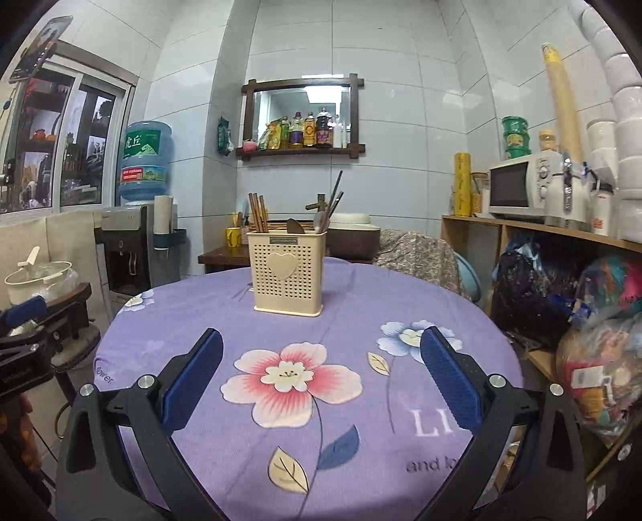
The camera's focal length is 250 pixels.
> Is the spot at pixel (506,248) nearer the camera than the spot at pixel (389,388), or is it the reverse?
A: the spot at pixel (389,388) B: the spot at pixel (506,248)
A: the spot at pixel (389,388)
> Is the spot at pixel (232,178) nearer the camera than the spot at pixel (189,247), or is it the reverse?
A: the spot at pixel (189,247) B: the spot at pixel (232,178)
A: the spot at pixel (189,247)
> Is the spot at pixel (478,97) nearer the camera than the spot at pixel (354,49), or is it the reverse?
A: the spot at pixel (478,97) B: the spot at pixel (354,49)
A: the spot at pixel (478,97)
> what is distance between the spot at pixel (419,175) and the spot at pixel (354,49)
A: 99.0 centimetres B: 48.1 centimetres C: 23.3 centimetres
A: 99.0 centimetres
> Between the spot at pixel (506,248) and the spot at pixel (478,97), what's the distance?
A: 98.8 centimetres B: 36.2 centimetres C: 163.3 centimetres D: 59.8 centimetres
A: 98.8 centimetres
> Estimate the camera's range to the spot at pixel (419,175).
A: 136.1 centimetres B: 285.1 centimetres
A: 136.1 centimetres
